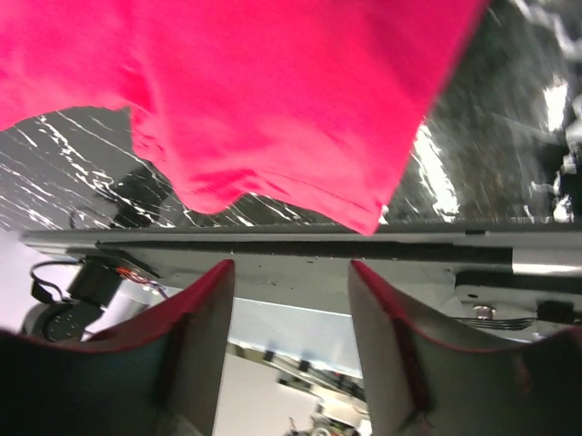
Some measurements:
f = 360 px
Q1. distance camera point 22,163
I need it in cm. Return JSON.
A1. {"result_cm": 31.9}

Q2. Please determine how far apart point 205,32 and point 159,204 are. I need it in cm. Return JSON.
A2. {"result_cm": 20.6}

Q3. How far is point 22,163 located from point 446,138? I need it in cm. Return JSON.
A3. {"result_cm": 35.6}

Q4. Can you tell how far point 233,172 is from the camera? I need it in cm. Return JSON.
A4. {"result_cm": 18.2}

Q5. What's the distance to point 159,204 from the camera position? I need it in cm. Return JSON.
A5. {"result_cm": 29.4}

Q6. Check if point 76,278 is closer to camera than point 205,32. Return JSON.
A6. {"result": false}

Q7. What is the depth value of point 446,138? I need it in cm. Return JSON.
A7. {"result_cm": 13.8}

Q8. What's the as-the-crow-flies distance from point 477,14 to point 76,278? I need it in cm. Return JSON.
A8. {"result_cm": 57.2}

